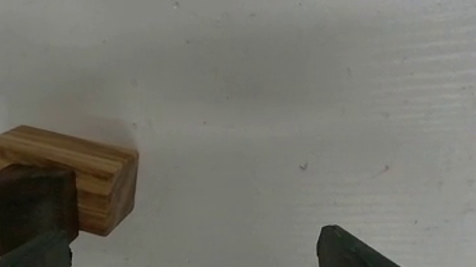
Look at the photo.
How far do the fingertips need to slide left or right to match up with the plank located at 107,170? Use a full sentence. With respect to the gripper tips, the lateral displacement of the plank located at 107,170 is 0.036 meters to the left.
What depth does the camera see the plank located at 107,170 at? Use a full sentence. The image puts the plank located at 107,170 at a depth of 0.209 meters.
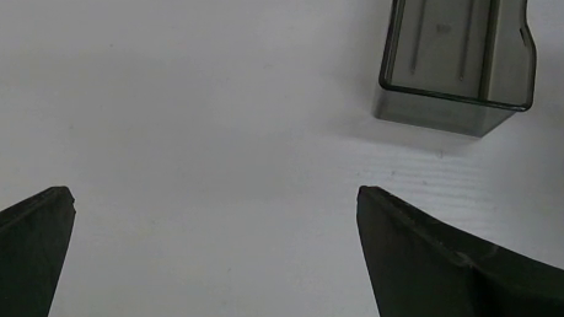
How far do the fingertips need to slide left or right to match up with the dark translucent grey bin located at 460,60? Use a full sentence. With respect to the gripper tips, the lateral displacement of the dark translucent grey bin located at 460,60 is 0.165 meters to the right.
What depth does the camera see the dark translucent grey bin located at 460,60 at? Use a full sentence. The image puts the dark translucent grey bin located at 460,60 at a depth of 0.329 meters.
